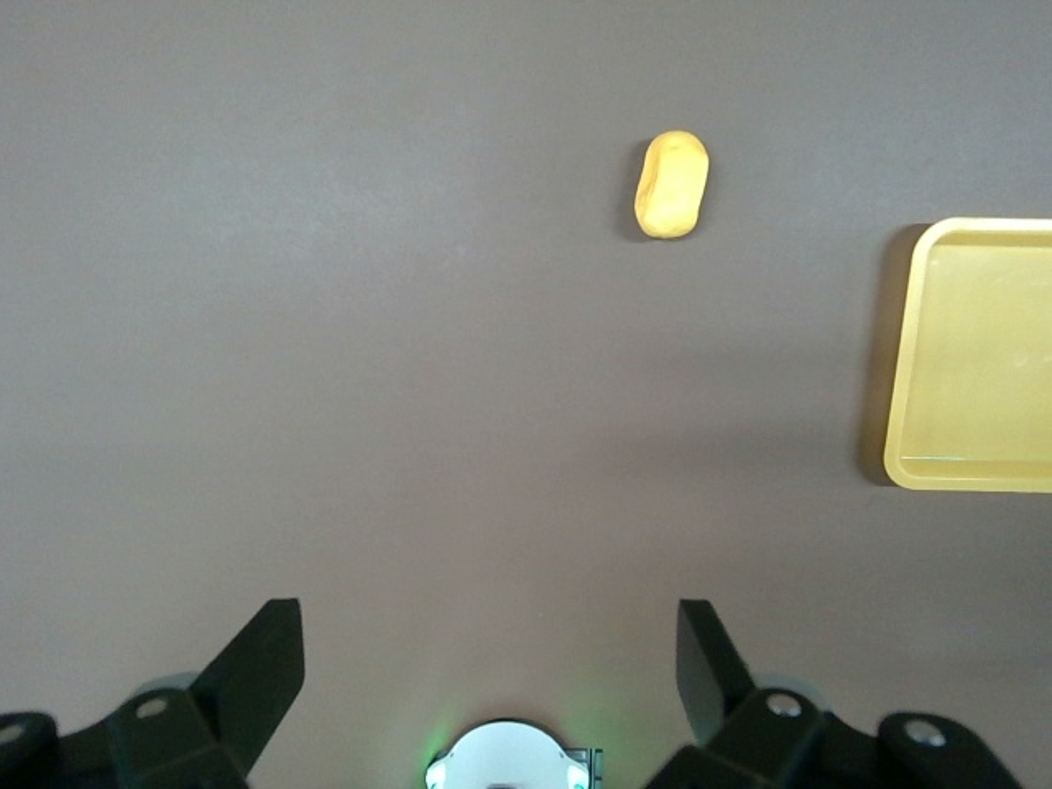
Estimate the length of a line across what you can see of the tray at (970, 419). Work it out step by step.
Real size ≈ 25.8 cm
Edge pixels: (968, 219), (968, 489)
Apparent size = 489 − 219 = 270 px
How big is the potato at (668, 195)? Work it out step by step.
Real size ≈ 8.9 cm
Edge pixels: (659, 236), (684, 132)
Apparent size = √((684 − 659)² + (236 − 132)²) = 107 px
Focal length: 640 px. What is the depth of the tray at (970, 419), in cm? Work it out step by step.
Distance from the camera = focal length × real size ÷ apparent size = 640 × 25.8 ÷ 270 = 61.2 cm
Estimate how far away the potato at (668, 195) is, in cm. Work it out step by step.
Distance from the camera = focal length × real size ÷ apparent size = 640 × 8.9 ÷ 107 = 53.2 cm
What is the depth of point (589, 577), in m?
0.67
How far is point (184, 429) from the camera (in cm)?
65.6
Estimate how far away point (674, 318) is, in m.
0.61
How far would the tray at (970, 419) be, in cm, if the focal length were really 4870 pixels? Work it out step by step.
Distance from the camera = focal length × real size ÷ apparent size = 4870 × 25.8 ÷ 270 = 465.4 cm
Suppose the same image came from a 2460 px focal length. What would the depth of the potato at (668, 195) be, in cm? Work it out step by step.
Distance from the camera = focal length × real size ÷ apparent size = 2460 × 8.9 ÷ 107 = 204.6 cm
